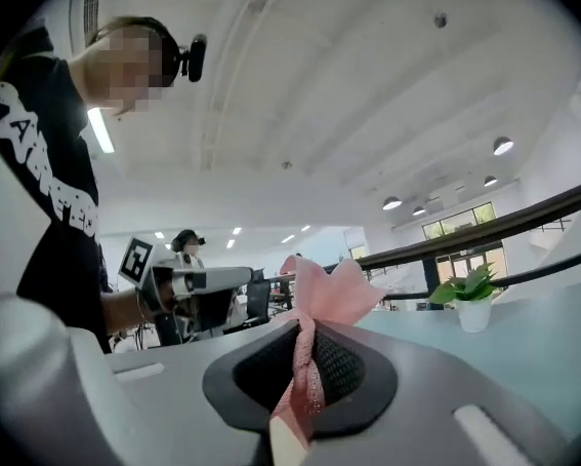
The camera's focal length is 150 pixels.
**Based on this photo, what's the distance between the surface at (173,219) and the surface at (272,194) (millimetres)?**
2294 millimetres

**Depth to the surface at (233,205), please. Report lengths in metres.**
3.369 metres

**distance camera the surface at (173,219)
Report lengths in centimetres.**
272.6 centimetres

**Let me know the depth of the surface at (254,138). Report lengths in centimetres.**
288.7 centimetres

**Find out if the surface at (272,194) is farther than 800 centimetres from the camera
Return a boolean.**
false

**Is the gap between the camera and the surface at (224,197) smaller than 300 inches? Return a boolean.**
true

